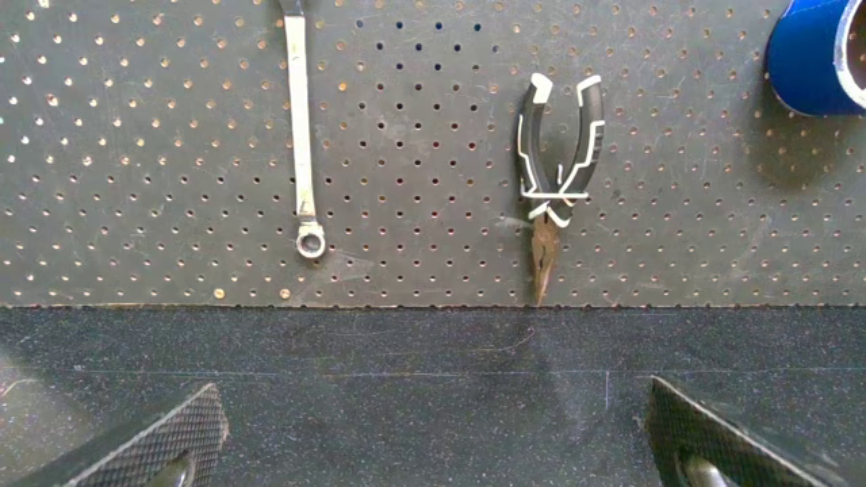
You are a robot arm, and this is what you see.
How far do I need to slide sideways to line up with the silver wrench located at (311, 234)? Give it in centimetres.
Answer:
left by 9.8 centimetres
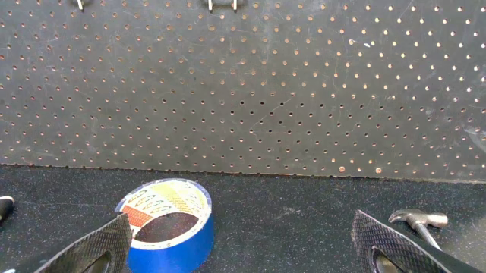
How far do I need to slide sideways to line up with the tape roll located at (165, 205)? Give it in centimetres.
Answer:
left by 9.0 centimetres
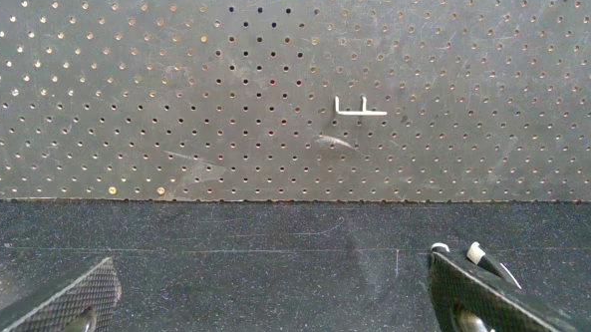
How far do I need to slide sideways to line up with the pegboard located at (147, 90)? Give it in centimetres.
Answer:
left by 13.0 centimetres
